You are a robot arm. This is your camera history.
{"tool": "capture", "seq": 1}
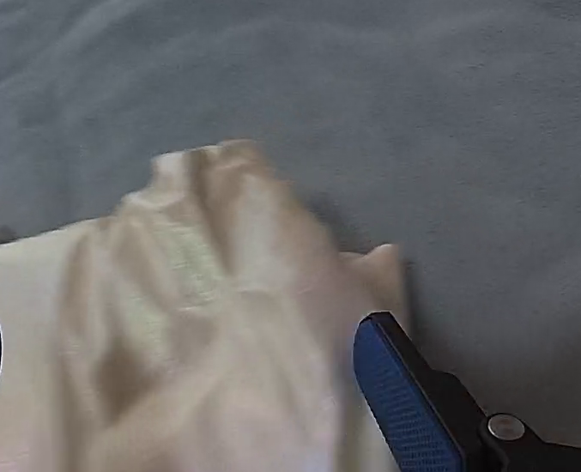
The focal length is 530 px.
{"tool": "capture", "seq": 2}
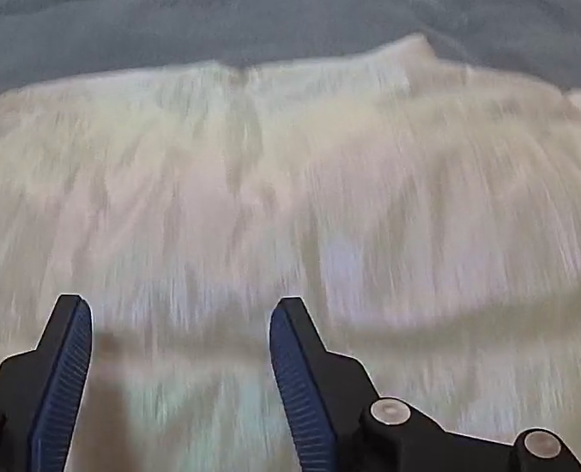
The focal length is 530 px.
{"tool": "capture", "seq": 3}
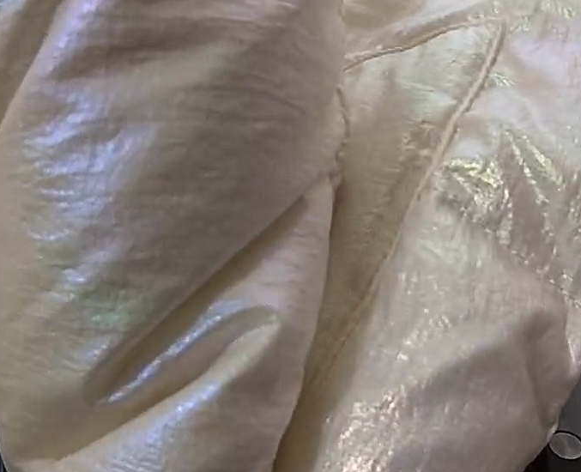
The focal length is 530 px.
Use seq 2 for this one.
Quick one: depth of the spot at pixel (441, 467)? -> 6.7 cm
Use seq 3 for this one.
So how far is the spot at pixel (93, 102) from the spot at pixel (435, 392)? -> 5.7 cm
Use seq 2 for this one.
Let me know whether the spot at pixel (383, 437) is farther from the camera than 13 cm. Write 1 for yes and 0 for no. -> 0
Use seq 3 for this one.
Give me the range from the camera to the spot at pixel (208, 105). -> 6.1 cm
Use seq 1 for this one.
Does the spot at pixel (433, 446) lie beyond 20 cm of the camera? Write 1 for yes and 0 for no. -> 0
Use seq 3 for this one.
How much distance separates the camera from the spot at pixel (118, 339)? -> 6.1 cm
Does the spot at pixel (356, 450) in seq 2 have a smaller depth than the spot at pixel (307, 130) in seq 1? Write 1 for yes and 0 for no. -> 1
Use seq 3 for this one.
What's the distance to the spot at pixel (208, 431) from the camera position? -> 5.8 cm
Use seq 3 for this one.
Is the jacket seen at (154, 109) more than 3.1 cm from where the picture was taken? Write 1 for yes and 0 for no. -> 1
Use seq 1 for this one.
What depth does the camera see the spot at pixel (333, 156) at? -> 24.1 cm
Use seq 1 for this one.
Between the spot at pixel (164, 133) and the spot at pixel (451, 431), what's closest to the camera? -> the spot at pixel (451, 431)
